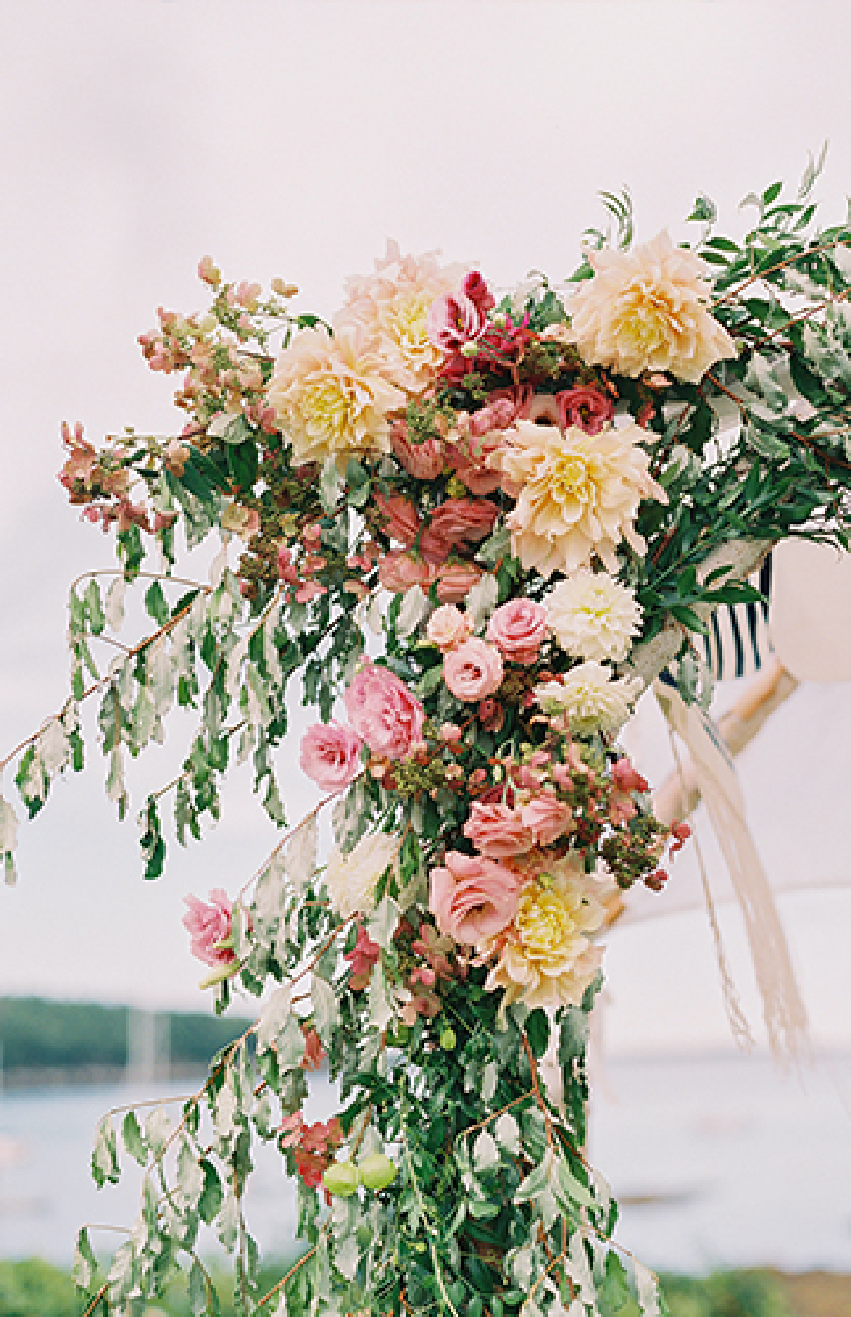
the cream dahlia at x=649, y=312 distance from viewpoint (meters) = 1.79
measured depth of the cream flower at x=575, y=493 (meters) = 1.79
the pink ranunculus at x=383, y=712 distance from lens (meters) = 1.79
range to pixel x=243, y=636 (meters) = 1.92
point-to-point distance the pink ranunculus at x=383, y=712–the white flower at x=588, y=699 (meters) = 0.21
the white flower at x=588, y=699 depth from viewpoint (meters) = 1.74
